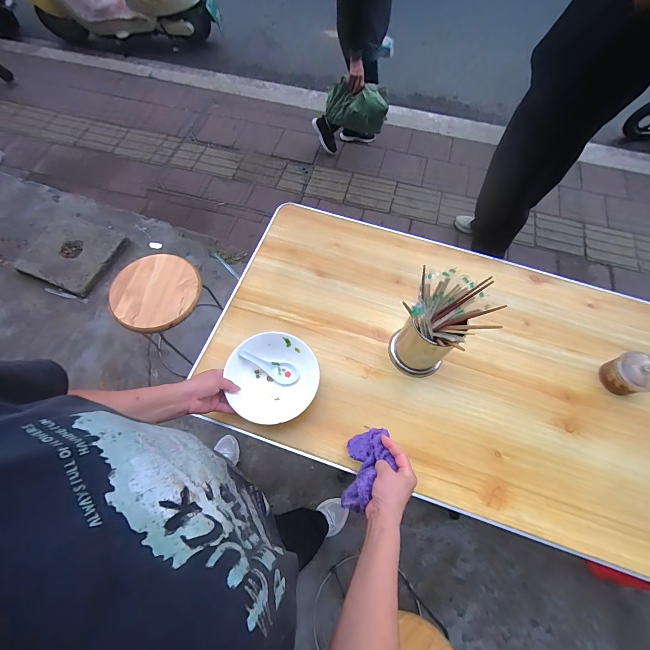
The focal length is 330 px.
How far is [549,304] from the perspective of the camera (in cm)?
77.6

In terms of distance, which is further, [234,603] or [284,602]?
[284,602]

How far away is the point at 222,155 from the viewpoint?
7.659 ft

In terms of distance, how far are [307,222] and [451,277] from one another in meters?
0.438

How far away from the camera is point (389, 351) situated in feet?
2.356

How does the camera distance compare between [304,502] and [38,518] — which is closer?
[38,518]

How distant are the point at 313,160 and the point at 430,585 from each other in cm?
238.1

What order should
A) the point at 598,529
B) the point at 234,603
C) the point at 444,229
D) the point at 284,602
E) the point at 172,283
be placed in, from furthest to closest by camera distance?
the point at 444,229, the point at 172,283, the point at 598,529, the point at 284,602, the point at 234,603

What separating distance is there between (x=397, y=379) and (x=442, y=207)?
1.793 metres

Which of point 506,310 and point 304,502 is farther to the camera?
point 304,502

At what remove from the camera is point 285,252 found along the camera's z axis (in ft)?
2.704

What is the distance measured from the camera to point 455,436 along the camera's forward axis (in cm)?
65.0

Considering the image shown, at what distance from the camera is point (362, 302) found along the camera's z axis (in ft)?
2.503

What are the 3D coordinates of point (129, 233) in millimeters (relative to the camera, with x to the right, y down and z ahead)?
(-997, -465, 1680)

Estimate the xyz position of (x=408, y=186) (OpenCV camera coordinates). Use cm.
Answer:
(56.7, -94.1, 223.3)

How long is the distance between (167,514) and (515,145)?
6.120ft

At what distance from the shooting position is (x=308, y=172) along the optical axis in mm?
2229

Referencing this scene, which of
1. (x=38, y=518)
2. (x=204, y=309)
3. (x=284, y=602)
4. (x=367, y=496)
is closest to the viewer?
(x=38, y=518)

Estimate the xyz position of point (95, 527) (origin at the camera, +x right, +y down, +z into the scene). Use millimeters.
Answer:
(-134, 119, 193)

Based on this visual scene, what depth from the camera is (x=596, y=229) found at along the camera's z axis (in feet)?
6.780

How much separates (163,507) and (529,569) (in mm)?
1435

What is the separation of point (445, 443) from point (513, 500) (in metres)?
0.147

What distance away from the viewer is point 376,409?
26.29 inches
